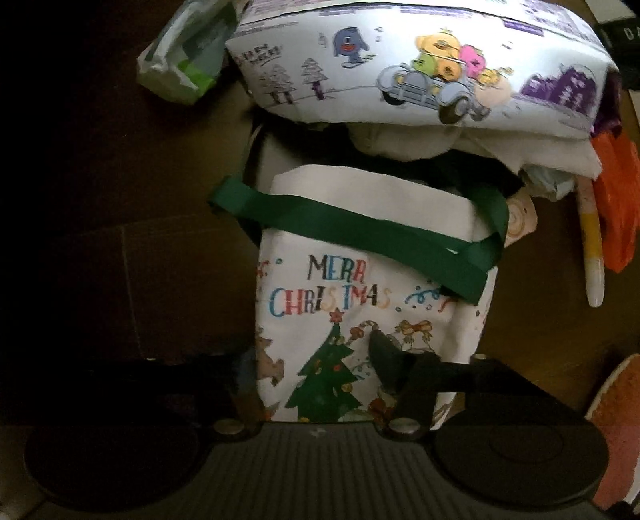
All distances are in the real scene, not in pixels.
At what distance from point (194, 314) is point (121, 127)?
127 millimetres

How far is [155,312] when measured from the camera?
0.16 metres

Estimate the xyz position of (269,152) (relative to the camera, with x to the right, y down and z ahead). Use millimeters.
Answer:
(-26, -61, 149)

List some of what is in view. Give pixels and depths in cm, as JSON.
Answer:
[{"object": "green-white packet", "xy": [188, 60], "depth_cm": 11.2}, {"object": "cartoon-printed white pack", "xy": [400, 68], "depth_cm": 7.9}]

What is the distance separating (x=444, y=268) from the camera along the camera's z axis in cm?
11.3

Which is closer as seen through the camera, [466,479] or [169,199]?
[466,479]

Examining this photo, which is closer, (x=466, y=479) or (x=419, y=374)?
(x=466, y=479)

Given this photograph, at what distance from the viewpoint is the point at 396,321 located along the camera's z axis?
0.13 meters

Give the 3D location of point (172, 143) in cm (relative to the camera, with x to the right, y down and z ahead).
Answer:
(-8.3, -7.0, 14.5)

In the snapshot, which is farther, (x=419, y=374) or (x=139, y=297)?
(x=139, y=297)

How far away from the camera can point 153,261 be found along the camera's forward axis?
0.506ft

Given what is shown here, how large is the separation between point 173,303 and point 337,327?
0.10m

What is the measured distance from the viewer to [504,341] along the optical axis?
0.17 meters

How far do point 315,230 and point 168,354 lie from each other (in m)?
0.12

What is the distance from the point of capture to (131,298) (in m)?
0.16

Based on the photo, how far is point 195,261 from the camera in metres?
0.15

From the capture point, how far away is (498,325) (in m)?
0.17

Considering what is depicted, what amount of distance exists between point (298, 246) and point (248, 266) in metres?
0.06
